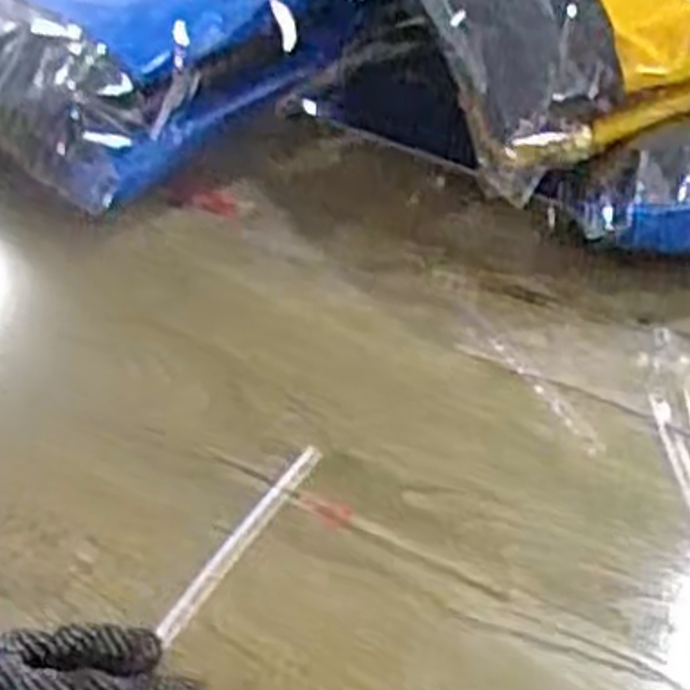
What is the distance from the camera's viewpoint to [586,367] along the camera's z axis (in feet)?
1.899

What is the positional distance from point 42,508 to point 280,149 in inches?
10.91

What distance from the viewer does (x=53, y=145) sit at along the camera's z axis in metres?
0.631

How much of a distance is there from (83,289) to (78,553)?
0.609 feet

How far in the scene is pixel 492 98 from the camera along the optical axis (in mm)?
601

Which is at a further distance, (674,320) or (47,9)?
(47,9)

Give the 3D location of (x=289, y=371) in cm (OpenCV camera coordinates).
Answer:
(-2.6, 1.3, 58.4)

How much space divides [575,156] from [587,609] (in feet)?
0.793

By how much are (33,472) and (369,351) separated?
16.9cm

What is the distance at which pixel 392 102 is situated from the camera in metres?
0.759

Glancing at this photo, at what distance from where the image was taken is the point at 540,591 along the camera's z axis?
0.483 meters

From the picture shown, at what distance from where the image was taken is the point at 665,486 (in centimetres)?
52.2

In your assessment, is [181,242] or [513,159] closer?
[513,159]

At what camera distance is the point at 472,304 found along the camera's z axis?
61.7 cm

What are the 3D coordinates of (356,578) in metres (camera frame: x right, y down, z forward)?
(0.005, 0.097, 0.492)

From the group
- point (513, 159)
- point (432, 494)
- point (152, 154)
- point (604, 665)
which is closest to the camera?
point (604, 665)

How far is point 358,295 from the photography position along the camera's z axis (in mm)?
622

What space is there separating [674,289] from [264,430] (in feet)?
0.753

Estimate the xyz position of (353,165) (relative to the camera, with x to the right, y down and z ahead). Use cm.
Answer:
(0.5, -10.6, 71.1)

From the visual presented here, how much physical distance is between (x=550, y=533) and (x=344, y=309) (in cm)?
17.2

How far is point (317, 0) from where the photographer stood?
0.707 metres

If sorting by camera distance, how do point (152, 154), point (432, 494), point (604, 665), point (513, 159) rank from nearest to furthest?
point (604, 665)
point (432, 494)
point (513, 159)
point (152, 154)
